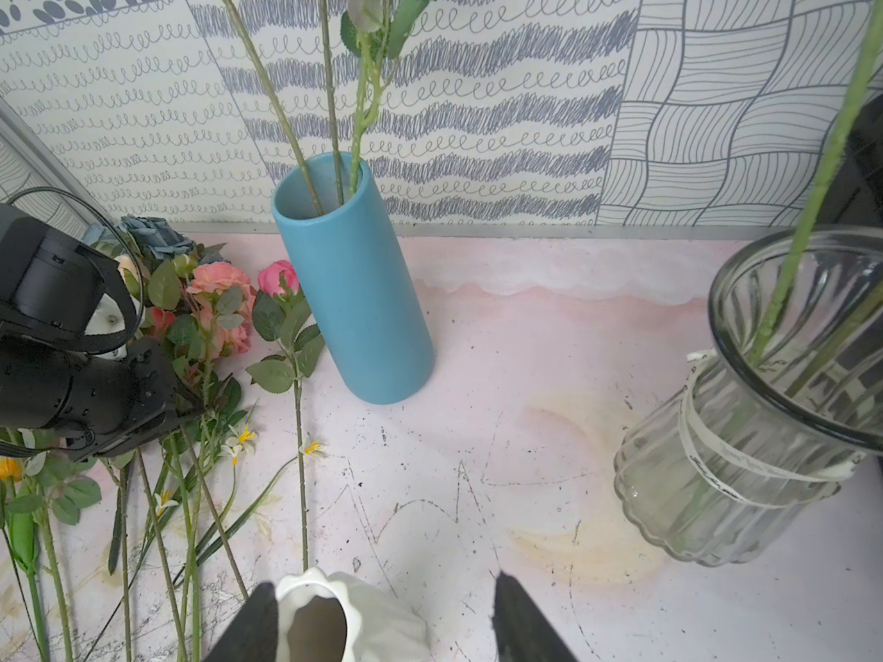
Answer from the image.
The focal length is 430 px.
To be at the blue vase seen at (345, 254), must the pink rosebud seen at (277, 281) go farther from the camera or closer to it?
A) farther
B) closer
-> B
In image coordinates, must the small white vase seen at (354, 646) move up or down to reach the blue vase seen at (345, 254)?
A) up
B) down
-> A
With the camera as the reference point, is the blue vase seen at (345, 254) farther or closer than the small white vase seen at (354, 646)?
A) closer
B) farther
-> B
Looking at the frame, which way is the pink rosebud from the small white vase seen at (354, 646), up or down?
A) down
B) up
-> B
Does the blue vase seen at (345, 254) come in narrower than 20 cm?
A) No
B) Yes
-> B
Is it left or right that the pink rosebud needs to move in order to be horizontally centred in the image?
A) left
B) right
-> B
